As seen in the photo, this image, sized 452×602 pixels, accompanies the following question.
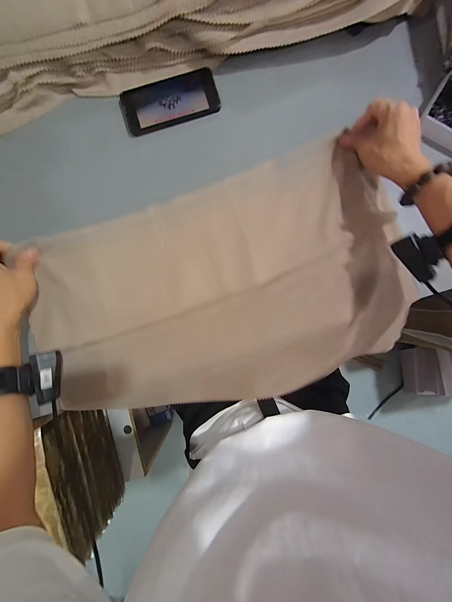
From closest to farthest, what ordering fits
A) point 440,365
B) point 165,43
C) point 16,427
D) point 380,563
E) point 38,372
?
point 380,563
point 16,427
point 38,372
point 165,43
point 440,365

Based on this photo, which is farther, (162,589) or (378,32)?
(378,32)

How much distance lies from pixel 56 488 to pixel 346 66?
1062mm

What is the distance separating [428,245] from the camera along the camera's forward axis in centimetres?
28.7

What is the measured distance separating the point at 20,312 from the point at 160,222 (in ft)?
0.803

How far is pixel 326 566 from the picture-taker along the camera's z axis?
0.184 meters

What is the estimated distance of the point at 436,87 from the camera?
0.384 metres

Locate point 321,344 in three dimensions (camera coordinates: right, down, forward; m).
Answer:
(0.174, 0.080, 0.400)

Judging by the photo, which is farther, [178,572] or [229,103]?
[229,103]

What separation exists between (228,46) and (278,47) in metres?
0.090

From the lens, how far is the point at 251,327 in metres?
0.413

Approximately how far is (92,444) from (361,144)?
3.061 feet

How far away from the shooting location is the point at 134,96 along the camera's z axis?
1.274ft

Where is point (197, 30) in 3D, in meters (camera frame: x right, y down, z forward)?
(-0.045, -0.426, 0.347)

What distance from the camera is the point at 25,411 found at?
286 millimetres

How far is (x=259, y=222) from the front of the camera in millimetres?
372

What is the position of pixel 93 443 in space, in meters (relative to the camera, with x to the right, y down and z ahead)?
(-0.386, 0.414, 0.642)

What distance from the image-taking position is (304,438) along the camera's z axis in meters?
0.343

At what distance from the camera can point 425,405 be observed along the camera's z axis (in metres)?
1.150

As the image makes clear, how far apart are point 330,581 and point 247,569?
0.229ft

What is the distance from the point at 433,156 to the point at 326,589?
60.5 cm

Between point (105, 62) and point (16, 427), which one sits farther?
point (105, 62)

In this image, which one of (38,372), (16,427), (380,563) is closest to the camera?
(380,563)
